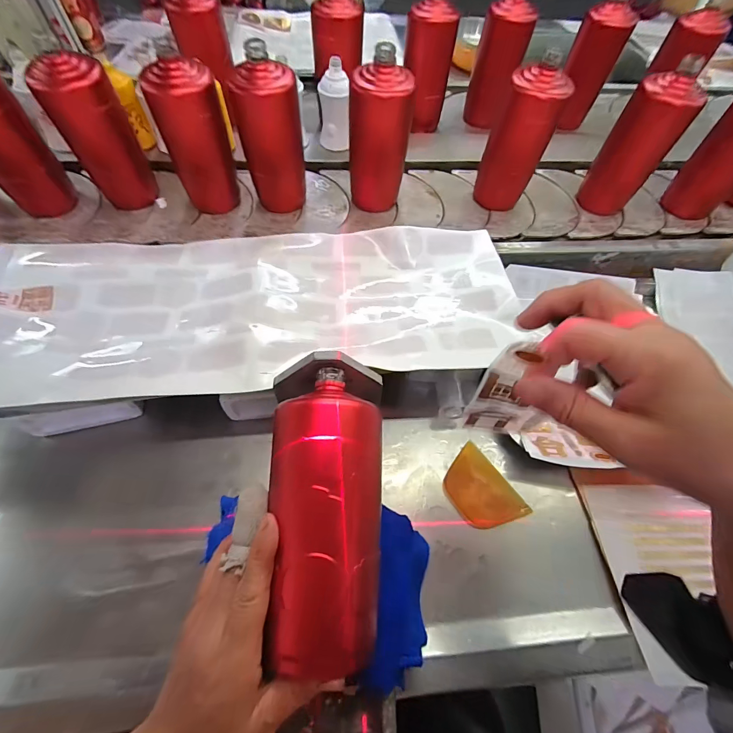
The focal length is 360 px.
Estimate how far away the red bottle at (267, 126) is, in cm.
50.2
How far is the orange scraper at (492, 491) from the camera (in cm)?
37.3
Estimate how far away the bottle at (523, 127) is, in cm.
53.4
